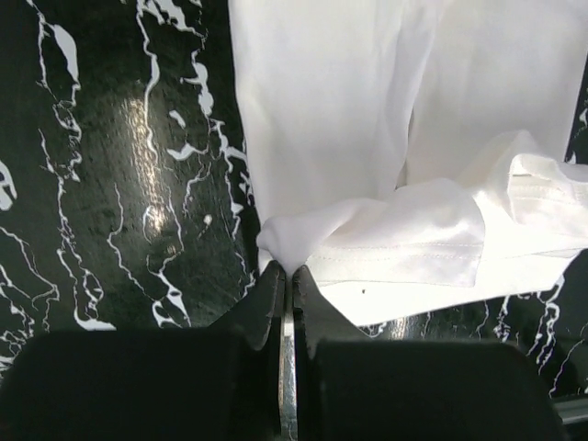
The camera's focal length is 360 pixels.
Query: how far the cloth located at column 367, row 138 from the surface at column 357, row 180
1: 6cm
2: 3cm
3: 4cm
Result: 2
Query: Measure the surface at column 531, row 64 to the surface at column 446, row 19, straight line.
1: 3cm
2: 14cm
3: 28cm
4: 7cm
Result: 4
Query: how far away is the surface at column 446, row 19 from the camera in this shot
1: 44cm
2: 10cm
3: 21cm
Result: 3
